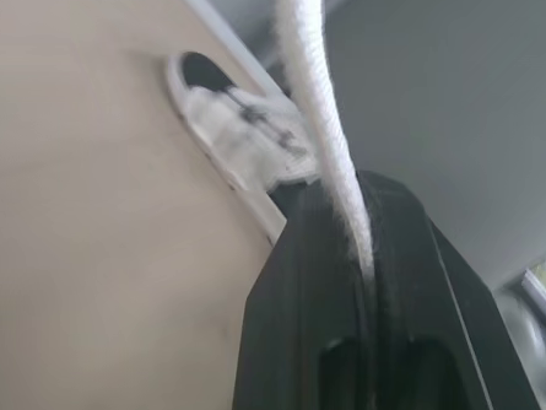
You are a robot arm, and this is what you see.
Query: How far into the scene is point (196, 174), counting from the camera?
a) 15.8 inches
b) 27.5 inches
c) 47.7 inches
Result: a) 15.8 inches
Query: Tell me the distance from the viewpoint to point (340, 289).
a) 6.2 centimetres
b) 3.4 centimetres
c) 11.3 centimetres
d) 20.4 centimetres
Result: a) 6.2 centimetres
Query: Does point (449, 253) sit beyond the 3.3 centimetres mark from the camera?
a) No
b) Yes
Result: b) Yes
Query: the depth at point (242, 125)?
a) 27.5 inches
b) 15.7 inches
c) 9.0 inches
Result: b) 15.7 inches
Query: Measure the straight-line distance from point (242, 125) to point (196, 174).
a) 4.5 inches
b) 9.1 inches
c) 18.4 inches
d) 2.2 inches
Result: d) 2.2 inches
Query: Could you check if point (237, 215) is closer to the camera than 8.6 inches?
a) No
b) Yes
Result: a) No
